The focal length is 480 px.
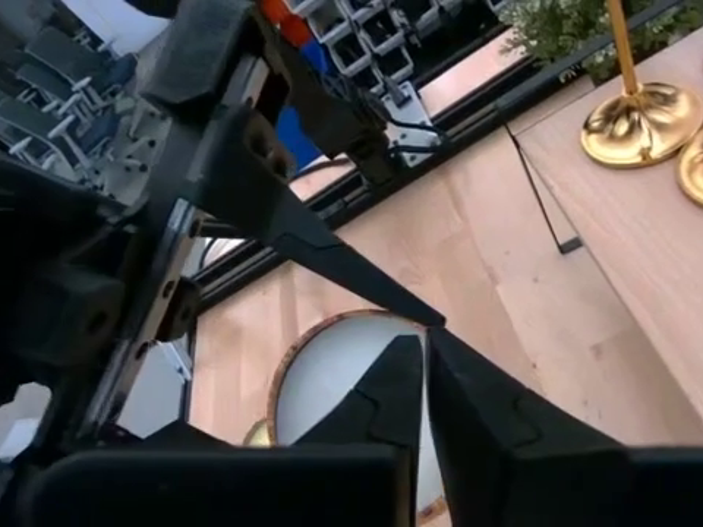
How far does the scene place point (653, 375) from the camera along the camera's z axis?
0.33m

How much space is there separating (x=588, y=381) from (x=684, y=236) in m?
0.17

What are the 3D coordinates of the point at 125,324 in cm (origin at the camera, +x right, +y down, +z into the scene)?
(-6.6, 1.8, 14.1)

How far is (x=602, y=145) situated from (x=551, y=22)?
0.18 meters

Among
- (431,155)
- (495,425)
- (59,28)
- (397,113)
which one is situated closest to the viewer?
(495,425)

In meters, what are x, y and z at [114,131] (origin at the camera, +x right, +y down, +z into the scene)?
(-2.023, -1.137, 4.139)

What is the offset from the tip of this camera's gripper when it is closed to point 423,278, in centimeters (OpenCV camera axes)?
(6.4, -0.2, 41.0)

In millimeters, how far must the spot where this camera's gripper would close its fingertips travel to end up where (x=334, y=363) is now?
39

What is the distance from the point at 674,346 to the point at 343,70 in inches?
82.57

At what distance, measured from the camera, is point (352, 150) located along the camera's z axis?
0.59 meters

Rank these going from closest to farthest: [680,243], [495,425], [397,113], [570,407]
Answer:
[495,425] → [680,243] → [570,407] → [397,113]

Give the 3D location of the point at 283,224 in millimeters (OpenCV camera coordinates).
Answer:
(-18, -10, 129)

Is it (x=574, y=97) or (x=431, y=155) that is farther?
(x=431, y=155)

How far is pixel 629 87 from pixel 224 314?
1.941 feet

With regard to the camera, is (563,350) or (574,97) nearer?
(563,350)

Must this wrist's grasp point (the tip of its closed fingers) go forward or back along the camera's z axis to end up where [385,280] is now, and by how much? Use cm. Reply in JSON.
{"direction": "forward", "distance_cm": 2.3}

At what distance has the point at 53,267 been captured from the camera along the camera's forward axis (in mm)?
123

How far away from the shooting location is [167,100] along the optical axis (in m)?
0.12

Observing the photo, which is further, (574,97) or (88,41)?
(88,41)

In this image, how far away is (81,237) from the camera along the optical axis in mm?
129

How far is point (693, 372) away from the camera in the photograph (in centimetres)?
19.6

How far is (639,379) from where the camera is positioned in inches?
13.30

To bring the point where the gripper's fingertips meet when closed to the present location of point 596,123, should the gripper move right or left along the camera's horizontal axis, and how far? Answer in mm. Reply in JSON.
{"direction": "right", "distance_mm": 138}

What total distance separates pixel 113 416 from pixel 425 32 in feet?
7.39

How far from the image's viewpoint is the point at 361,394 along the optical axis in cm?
7.1

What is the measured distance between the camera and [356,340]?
0.459ft

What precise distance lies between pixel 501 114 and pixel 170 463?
2.027ft
